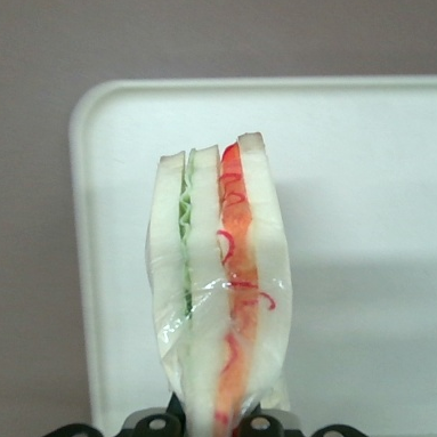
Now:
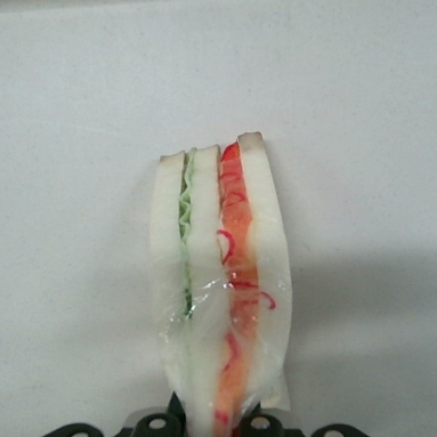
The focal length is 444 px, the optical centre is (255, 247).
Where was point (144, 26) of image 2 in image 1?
[335, 113]
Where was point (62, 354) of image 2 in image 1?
hidden
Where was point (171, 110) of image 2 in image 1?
[346, 171]
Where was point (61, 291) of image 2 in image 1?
hidden
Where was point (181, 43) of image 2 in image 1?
[359, 126]
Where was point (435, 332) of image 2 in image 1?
out of view
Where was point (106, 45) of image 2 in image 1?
[308, 124]
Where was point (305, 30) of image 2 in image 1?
out of view
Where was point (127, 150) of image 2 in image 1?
[313, 196]
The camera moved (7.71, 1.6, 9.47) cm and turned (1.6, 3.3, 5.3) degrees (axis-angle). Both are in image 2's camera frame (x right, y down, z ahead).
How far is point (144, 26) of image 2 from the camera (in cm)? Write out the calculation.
Match in image 1: (335, 113)
Lens distortion: small
With the camera's turn undone = (335, 113) rotated by (-1.6, -3.3, -5.3) degrees = (296, 122)
Disparity in x = 296 - 144 = 152 px
Pixels from centre = 296 - 255 = 41 px
Depth = (focal length · move right - pixels from centre · move ahead) / disparity = (444 · 7.71 - 41 · 9.47) / 152 = (3423.24 - 388.27) / 152 = 3034.97 / 152 = 20.0 cm
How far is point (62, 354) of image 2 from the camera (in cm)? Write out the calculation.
Match in image 1: hidden, so can't triangulate
Estimated depth ≈ 21.1 cm
